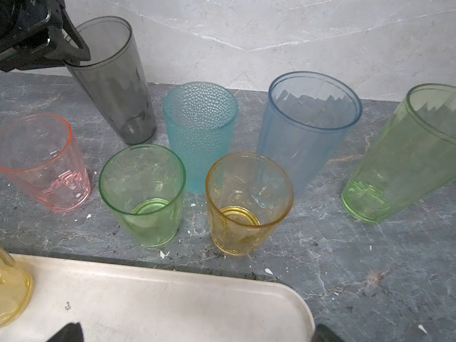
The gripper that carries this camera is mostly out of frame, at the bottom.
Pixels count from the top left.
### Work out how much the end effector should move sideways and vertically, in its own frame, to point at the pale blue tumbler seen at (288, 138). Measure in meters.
0.080 m right, then 0.040 m up

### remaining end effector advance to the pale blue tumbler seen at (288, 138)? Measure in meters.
0.151 m

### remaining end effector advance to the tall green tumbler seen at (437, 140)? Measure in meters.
0.137 m

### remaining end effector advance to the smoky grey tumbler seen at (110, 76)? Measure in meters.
0.231 m

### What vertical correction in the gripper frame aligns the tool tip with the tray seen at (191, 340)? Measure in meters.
0.130 m down

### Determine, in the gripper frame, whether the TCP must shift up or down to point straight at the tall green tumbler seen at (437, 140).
up

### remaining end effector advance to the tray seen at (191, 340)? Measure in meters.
0.087 m

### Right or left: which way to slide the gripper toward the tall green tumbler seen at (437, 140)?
right

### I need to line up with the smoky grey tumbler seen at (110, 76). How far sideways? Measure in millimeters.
102 mm left

